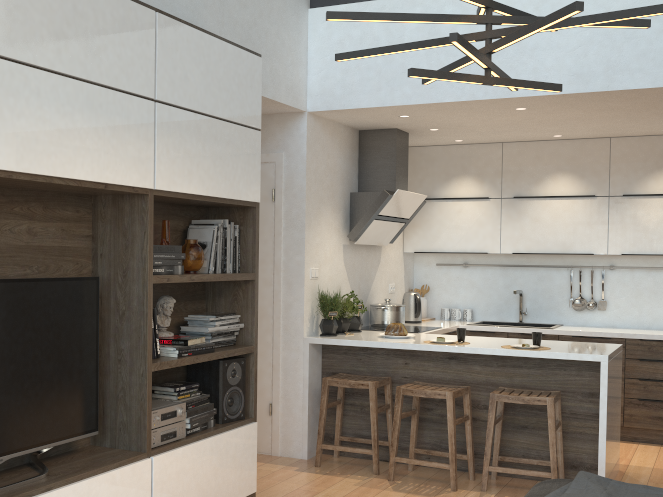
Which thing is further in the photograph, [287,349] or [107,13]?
[287,349]

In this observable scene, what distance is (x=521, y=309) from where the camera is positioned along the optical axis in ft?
25.7

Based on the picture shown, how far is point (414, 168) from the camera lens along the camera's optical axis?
801 cm

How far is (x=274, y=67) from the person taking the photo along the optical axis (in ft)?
18.6

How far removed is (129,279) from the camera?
153 inches

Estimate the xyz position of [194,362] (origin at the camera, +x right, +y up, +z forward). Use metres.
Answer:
(-0.66, -0.55, 4.21)

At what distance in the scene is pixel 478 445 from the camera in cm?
585

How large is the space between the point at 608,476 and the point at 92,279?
3445 mm

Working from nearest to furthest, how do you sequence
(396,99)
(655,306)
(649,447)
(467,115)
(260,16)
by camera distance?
(260,16)
(396,99)
(467,115)
(649,447)
(655,306)

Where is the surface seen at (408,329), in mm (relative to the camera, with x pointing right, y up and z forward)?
(592, -627, 6887)

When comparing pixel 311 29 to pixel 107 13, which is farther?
pixel 311 29

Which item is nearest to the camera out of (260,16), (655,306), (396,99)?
(260,16)

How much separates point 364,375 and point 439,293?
2.24 meters

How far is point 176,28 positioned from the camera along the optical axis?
4022 millimetres

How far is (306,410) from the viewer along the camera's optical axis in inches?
240

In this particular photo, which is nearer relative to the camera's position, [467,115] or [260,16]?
[260,16]

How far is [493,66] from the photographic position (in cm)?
304

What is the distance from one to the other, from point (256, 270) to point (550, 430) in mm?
1997

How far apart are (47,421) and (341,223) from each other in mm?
3544

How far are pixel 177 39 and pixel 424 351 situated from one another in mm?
2891

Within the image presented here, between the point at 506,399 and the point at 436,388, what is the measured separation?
0.46m

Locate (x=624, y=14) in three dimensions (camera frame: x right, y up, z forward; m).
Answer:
(0.88, 0.70, 2.77)

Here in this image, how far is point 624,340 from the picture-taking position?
703 centimetres
